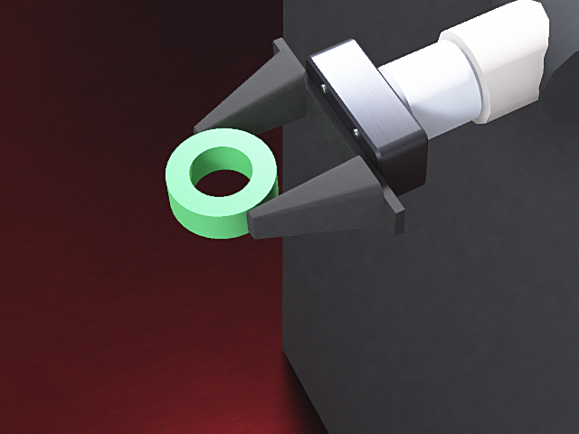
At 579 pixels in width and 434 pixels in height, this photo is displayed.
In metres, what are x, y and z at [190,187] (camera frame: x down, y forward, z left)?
(-0.015, 0.731, 0.049)

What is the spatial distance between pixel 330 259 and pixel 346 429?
0.958 feet

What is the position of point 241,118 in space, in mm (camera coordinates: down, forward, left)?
(-51, 759, 25)

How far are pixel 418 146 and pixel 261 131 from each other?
9.1 cm

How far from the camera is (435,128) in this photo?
75.8cm

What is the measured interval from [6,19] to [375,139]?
66.43 inches

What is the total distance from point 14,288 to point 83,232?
129 mm

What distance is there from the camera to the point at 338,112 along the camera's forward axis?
0.751m

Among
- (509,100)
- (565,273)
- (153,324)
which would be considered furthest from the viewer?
(153,324)

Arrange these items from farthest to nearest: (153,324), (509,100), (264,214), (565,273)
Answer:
(153,324) > (565,273) > (509,100) > (264,214)

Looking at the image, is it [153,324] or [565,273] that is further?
[153,324]

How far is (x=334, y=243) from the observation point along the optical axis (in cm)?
156.9

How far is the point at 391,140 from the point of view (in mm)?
727

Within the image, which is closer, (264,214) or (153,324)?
(264,214)

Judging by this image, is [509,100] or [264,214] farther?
[509,100]

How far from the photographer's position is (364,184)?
2.357 ft

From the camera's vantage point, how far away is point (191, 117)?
220.4 centimetres

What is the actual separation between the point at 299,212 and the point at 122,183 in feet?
4.703

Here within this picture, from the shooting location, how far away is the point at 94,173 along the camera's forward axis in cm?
214.2

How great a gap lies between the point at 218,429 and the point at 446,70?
121.1 cm

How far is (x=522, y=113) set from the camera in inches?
40.44

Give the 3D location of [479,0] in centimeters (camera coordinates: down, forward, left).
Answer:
(-15.1, 102.7, -13.2)

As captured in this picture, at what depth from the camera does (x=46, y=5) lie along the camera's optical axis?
2.337m
